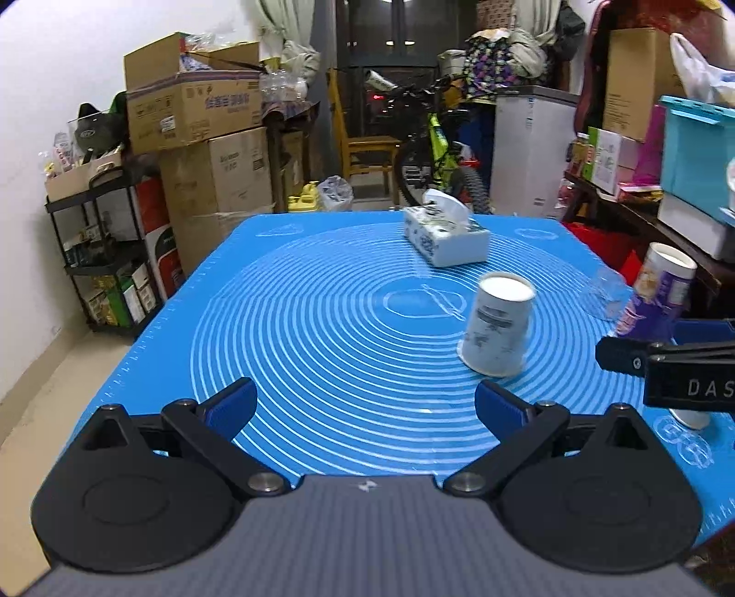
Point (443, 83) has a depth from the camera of 141.4 cm.
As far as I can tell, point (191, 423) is 7.9 cm from the camera.
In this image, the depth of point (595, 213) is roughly 118.2 cm.
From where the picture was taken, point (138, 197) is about 93.3 cm away.
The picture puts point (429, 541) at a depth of 4.4 cm.
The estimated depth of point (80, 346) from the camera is 98.0 cm.
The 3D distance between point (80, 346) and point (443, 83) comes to 199.0 cm.
